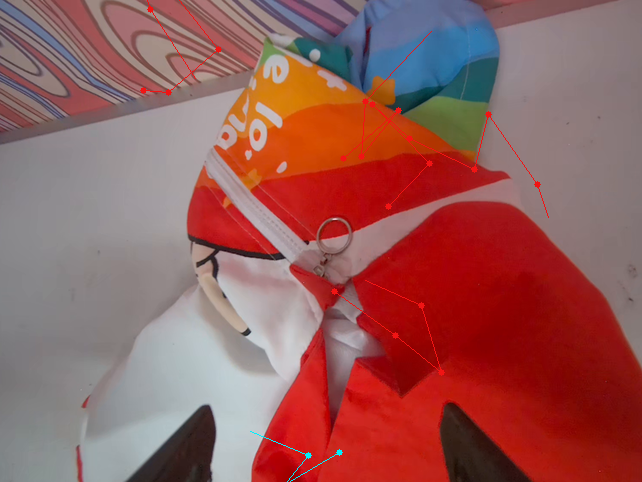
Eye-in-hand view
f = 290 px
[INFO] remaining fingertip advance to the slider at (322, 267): 0.089 m
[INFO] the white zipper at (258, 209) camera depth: 0.195 m
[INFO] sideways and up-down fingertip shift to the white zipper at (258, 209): 0.053 m to the left and 0.027 m up
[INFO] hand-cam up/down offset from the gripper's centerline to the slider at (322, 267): 0.005 m up
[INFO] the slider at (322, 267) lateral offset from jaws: 0.008 m to the left
